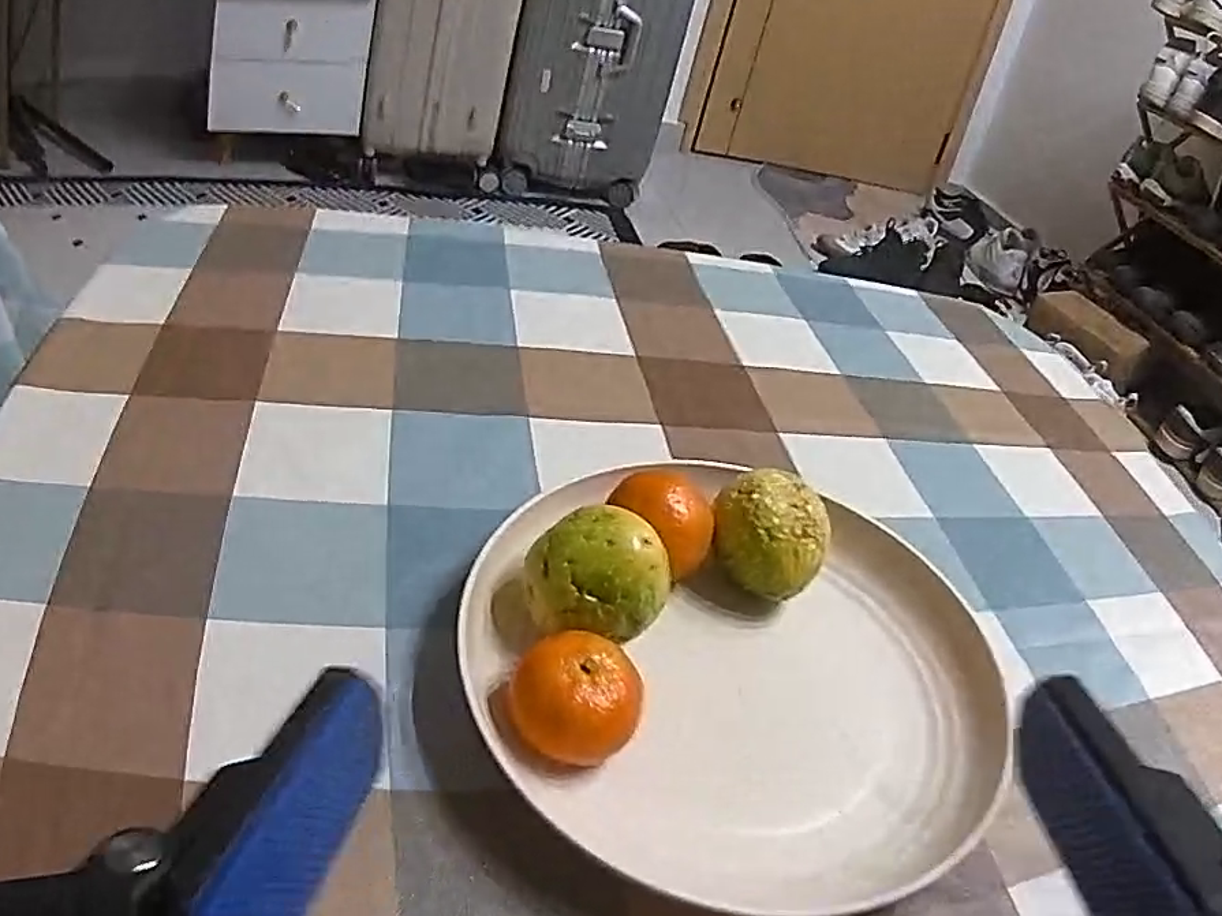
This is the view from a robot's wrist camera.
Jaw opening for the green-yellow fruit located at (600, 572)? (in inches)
The green-yellow fruit located at (600, 572): about 2.3 inches.
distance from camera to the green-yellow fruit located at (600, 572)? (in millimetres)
Estimated at 297 millimetres.
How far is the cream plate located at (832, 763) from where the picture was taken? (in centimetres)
Approximately 31.6 centimetres.
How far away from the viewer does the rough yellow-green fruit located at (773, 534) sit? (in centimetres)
I'd say 35.3 centimetres.
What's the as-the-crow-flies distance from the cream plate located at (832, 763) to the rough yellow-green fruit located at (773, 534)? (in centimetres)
Around 9.9 centimetres, point to point.
